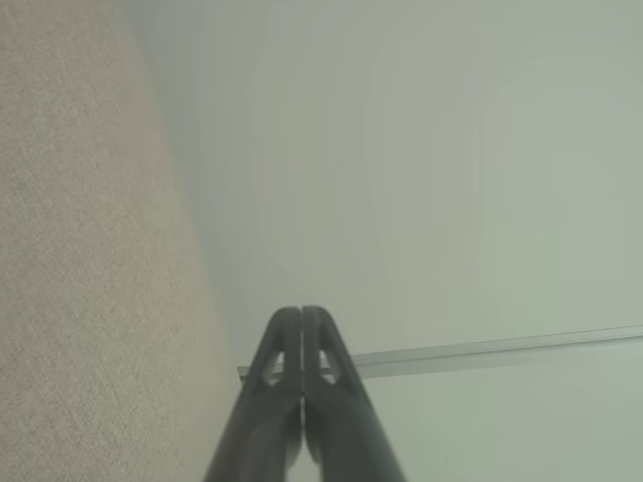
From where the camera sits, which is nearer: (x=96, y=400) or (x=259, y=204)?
(x=96, y=400)

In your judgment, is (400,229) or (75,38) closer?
(75,38)

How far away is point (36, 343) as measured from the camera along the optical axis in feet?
0.69

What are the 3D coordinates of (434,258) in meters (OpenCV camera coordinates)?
(0.156, 0.026, 0.673)

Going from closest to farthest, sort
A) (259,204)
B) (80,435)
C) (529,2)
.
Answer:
1. (80,435)
2. (529,2)
3. (259,204)

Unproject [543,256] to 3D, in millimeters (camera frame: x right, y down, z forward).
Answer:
(304, 22, 665)

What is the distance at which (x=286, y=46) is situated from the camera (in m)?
0.55

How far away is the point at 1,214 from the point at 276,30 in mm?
415

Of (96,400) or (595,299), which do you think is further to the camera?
(595,299)

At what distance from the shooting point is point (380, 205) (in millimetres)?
633

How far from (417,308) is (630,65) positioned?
15.31 inches

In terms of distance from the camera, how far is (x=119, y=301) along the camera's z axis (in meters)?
0.29

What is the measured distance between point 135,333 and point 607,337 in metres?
0.71

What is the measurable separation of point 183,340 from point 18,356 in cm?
18.6

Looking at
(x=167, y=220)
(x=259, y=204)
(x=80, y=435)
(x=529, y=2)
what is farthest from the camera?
(x=259, y=204)

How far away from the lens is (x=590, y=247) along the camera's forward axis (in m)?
0.66

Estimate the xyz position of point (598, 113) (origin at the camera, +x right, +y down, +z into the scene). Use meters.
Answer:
(0.318, -0.146, 0.572)

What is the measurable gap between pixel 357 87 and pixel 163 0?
0.751 ft

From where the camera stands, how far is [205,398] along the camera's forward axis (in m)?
0.41

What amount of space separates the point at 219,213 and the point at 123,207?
1.066ft

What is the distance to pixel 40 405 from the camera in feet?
0.68

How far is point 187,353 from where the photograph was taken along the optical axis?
0.39m

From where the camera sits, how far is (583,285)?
0.69 metres
